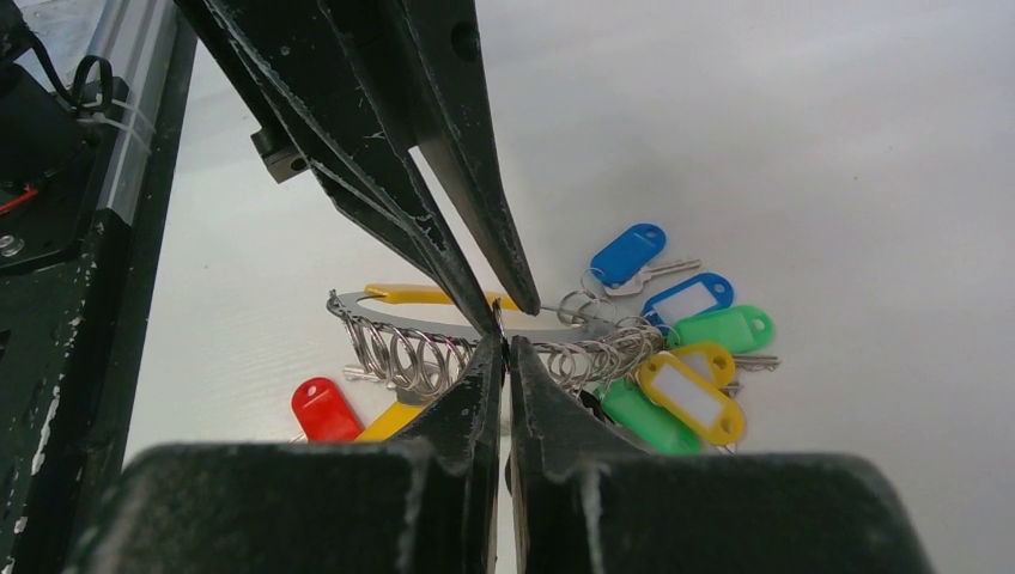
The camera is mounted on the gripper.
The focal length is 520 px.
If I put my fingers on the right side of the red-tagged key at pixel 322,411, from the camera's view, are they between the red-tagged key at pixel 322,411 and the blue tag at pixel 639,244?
yes
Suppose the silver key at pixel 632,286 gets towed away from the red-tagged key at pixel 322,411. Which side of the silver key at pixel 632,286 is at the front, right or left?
right
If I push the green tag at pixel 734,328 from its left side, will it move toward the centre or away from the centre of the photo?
away from the centre
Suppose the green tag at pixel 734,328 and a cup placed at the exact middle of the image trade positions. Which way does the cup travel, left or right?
right
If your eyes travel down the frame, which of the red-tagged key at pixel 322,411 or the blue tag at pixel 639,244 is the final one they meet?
the red-tagged key
